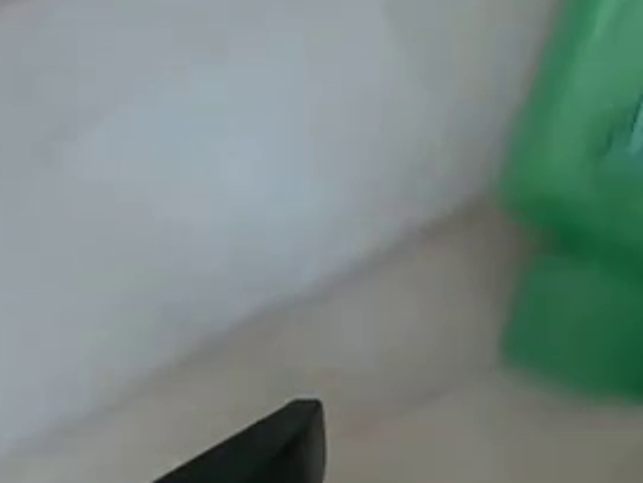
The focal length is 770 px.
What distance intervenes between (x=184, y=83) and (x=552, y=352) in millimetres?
69

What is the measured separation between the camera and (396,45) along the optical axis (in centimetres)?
11.9

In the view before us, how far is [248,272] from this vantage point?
123 mm

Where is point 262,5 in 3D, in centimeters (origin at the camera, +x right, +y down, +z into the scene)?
(-0.8, -3.5, 12.2)

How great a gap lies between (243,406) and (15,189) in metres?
0.05

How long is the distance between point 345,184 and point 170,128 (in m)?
0.03

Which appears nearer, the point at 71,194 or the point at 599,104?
the point at 599,104

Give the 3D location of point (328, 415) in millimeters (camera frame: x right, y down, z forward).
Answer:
(1, 28, 121)

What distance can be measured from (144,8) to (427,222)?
0.177 ft

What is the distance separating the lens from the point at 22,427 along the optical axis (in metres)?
0.13

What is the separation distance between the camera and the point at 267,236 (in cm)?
12.3

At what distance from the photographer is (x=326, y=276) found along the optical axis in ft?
0.40

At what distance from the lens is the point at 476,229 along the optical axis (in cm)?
11.6

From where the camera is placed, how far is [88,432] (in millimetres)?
129

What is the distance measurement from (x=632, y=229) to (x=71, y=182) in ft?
0.28

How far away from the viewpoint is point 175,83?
12.5cm

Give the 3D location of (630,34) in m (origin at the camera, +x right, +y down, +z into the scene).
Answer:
(0.037, -0.025, 0.090)

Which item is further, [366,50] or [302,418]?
[366,50]

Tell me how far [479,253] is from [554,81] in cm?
3.1

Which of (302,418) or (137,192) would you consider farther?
(137,192)

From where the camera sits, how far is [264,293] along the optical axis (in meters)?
0.12
